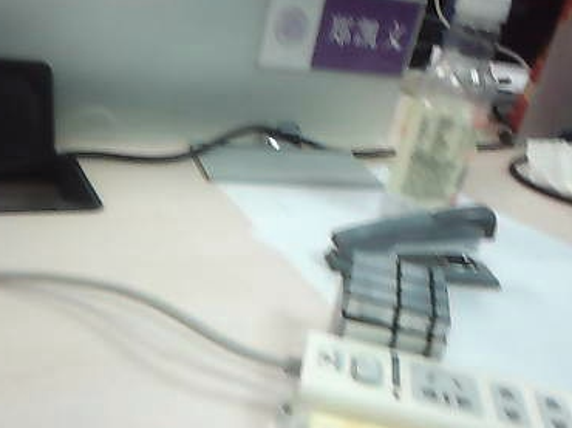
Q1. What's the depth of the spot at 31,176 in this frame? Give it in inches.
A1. 22.5 in

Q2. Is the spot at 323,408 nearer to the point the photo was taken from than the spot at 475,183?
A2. yes

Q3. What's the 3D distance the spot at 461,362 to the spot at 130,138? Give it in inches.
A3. 15.6 in

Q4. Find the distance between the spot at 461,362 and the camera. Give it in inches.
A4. 17.5 in

